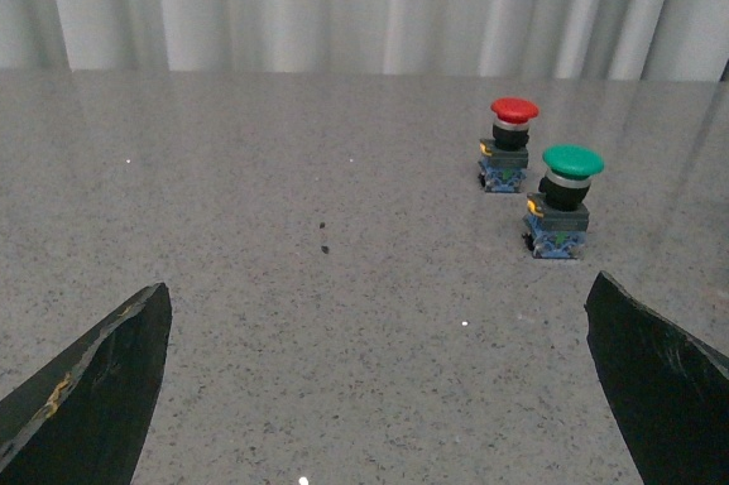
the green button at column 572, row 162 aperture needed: 37 mm
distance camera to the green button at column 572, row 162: 325 mm
